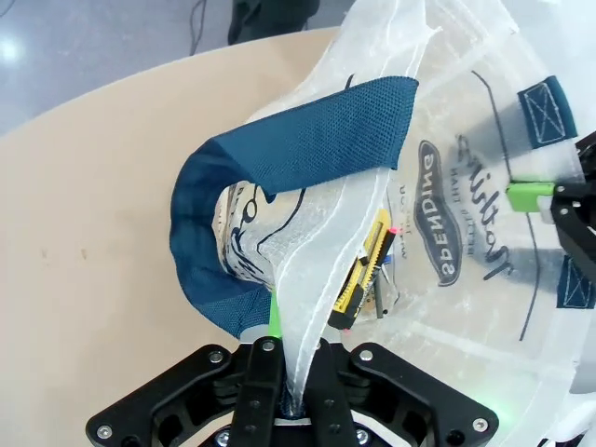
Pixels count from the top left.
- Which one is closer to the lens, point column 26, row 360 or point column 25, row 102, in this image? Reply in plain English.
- It's point column 26, row 360.
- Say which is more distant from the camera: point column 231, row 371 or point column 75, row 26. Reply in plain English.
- Point column 75, row 26 is further.
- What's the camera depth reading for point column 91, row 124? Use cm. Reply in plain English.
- The camera is 34.2 centimeters from point column 91, row 124.
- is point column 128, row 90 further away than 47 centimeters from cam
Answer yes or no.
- no
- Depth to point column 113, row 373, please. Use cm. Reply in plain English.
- It's 33.6 centimeters away.
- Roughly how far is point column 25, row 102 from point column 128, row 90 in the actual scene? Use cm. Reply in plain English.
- They're about 124.0 centimeters apart.
